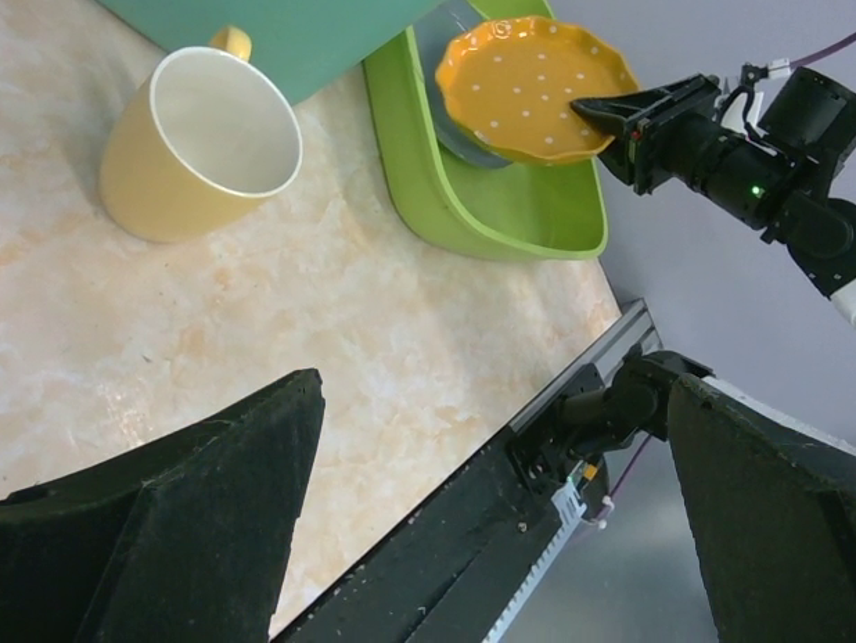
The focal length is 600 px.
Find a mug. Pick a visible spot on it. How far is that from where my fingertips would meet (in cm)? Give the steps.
Where the fingertips would meet: at (489, 388), depth ≈ 14.9 cm
Mug: at (204, 144), depth ≈ 35.5 cm
Forward = object depth − fingertip depth = 35.5 − 14.9 = 20.6 cm
Right of the fingertips ≈ -17.0 cm
Down from the fingertips ≈ -11.8 cm
Straight-line distance = √(forward² + right² + down²) = √(20.6² + (-17.0)² + (-11.8)²) = 29.2 cm
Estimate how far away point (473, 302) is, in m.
0.575
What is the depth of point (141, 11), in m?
0.366
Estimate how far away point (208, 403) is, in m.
0.356
